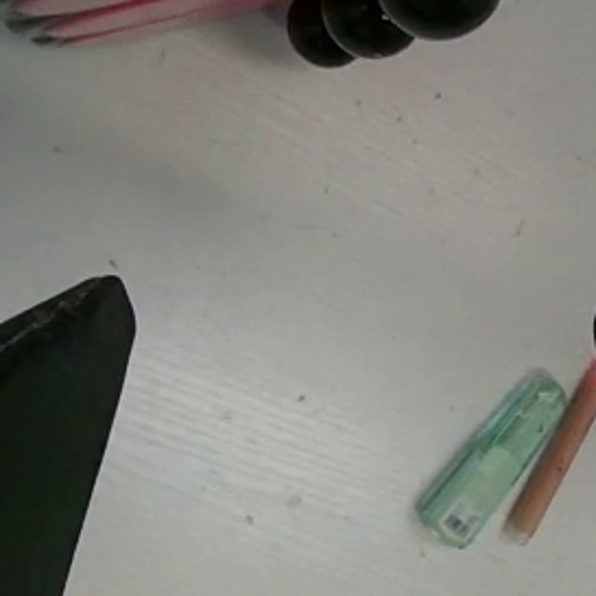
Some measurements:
Physically, the green highlighter is about 0.08 m in length.
From the image, the width of the green highlighter is estimated at 0.03 m.
From the viewpoint of this photo, the green highlighter is 0.37 m away.
